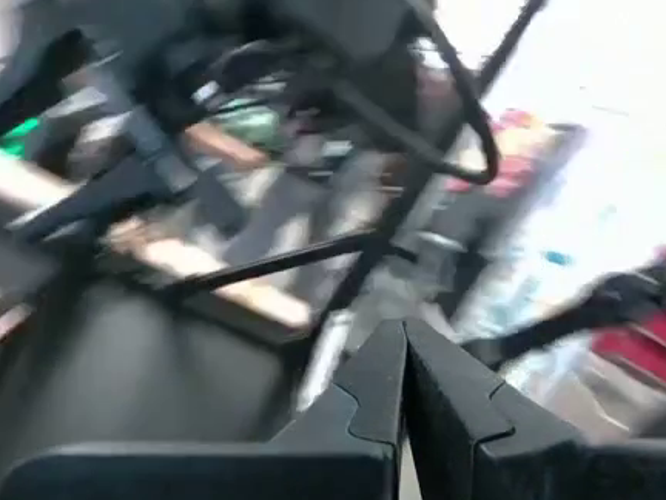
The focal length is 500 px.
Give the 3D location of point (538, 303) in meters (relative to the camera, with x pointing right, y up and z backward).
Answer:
(1.241, -0.320, -2.939)

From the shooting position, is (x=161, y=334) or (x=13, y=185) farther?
(x=13, y=185)

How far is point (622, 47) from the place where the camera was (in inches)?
127.08

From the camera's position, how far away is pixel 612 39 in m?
3.258

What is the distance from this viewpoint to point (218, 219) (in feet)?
0.839

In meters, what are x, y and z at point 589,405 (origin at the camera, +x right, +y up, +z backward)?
(1.948, -1.176, -3.653)

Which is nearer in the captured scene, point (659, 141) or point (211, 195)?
point (211, 195)

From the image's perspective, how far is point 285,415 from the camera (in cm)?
65.8

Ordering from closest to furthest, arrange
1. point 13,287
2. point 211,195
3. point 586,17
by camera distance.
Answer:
point 211,195, point 13,287, point 586,17

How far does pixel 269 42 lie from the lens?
10.26 inches

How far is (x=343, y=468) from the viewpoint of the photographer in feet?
0.110

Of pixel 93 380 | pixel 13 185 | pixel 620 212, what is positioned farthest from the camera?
pixel 620 212

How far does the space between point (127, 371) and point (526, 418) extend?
59.9cm

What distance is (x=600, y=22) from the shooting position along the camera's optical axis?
327.4 centimetres

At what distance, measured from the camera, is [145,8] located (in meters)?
0.240

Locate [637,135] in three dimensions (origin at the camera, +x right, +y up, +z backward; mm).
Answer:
(1865, 705, -2953)

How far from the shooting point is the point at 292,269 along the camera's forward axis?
0.732m

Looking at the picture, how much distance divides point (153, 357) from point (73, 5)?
18.44 inches

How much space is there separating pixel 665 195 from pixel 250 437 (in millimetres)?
2925

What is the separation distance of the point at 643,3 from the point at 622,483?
4.017m

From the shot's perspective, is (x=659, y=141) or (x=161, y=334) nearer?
(x=161, y=334)

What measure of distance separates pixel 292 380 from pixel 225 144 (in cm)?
122.8

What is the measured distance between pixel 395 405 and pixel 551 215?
342.0cm
